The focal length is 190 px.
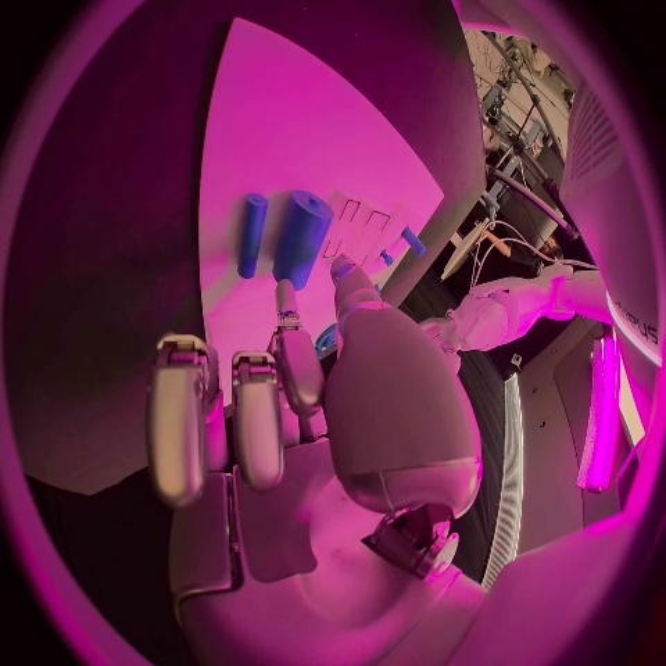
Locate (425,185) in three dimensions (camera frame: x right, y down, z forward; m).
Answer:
(0.145, -0.176, 0.225)

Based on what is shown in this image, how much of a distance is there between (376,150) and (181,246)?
0.563 feet

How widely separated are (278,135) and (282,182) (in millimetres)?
28

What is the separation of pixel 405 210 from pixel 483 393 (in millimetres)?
2169

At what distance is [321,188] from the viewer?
13.5 centimetres

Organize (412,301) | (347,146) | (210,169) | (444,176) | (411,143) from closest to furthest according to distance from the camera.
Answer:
(210,169) → (347,146) → (411,143) → (444,176) → (412,301)

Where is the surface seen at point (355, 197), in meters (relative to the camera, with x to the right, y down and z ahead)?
(0.027, -0.107, 0.167)

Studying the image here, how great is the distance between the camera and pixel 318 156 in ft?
0.370

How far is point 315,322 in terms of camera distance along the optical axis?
1.059ft

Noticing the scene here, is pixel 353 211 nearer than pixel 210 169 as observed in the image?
No

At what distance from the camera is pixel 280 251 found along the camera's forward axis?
135mm

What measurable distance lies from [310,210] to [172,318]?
12.6 centimetres

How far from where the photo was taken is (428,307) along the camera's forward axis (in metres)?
1.803

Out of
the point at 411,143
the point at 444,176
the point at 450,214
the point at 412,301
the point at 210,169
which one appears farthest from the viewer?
the point at 412,301

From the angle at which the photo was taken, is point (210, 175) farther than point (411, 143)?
No

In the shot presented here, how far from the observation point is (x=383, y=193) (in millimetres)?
187

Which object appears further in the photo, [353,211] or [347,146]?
[353,211]

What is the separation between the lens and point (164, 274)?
9.5 centimetres

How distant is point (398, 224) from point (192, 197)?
0.863ft

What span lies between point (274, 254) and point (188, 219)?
0.250 ft

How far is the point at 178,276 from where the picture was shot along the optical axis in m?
0.104

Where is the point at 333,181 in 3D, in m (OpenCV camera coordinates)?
(0.004, -0.102, 0.137)

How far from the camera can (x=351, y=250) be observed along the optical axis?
0.207 meters
